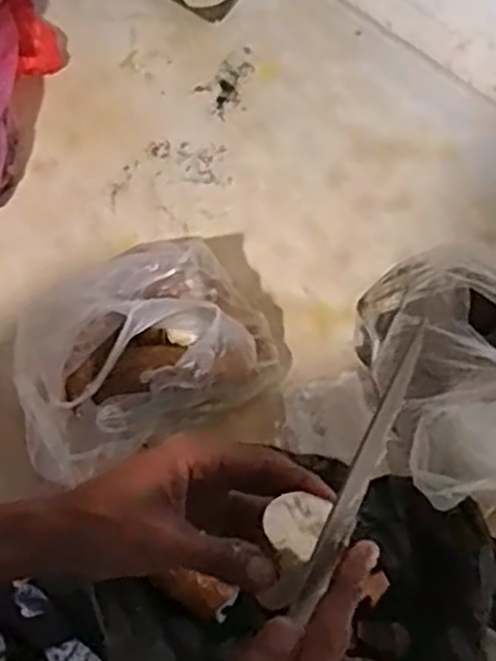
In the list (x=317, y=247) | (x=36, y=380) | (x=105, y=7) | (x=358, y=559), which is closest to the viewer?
(x=358, y=559)

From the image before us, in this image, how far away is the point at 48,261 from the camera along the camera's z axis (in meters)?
0.81

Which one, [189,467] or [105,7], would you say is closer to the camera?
[189,467]

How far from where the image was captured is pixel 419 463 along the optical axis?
58.7 cm

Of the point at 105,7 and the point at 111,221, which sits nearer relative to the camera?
the point at 111,221

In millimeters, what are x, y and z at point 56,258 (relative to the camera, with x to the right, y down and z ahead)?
(-207, -77, 814)

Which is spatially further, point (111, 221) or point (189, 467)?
point (111, 221)

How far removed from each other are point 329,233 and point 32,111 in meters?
0.37

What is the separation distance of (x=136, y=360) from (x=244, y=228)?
0.673 ft

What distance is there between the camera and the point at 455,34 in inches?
34.69

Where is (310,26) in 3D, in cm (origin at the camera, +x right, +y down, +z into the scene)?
(7.5, -37.3, 95.0)

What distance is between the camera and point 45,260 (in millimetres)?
812

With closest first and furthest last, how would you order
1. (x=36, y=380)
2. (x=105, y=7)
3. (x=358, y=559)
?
(x=358, y=559), (x=36, y=380), (x=105, y=7)

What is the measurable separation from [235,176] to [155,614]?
1.545ft

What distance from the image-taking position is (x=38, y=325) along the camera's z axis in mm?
643

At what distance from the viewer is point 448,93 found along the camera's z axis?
2.987ft

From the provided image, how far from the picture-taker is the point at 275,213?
0.84m

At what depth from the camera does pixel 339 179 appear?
859 mm

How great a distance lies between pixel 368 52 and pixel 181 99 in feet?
0.76

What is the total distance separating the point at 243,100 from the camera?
90.2 cm

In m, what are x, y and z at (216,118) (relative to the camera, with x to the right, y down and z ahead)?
(-0.038, -0.246, 0.891)

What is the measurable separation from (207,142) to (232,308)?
0.815ft

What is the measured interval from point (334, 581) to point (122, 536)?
0.11 meters
